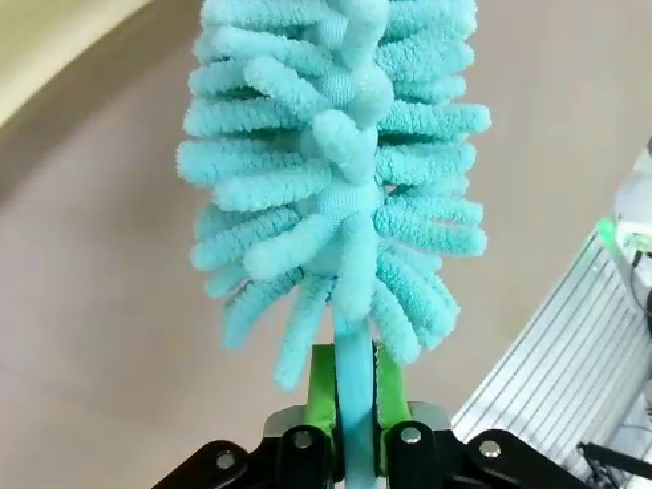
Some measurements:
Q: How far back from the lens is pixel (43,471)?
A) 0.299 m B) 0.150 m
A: A
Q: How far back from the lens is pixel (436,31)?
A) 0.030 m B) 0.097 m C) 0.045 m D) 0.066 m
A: B
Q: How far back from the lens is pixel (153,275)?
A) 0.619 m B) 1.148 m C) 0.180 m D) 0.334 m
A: D
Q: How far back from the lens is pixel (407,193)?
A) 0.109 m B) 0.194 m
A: A
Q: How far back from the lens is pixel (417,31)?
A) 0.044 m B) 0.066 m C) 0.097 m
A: C
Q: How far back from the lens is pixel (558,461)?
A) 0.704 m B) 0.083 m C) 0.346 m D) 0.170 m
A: A
